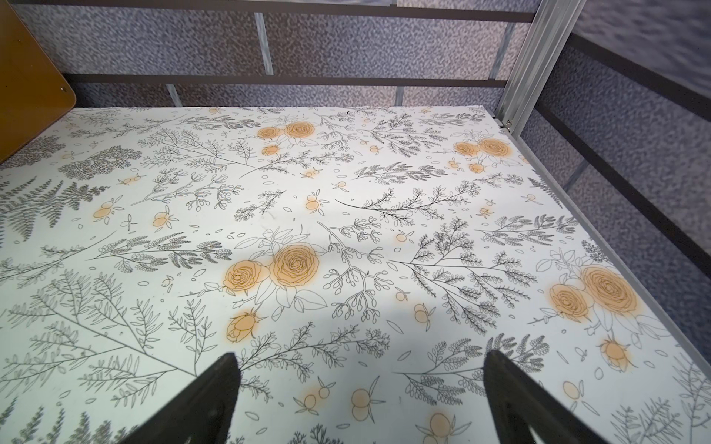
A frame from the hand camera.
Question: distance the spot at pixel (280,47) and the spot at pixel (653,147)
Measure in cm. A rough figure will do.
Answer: 47

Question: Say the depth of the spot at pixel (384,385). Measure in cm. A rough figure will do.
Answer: 15

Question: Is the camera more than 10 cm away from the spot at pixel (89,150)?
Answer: Yes

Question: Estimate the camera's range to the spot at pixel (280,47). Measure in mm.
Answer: 371

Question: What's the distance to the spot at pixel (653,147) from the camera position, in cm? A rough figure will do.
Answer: 26

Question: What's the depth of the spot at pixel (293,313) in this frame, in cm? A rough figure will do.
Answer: 18

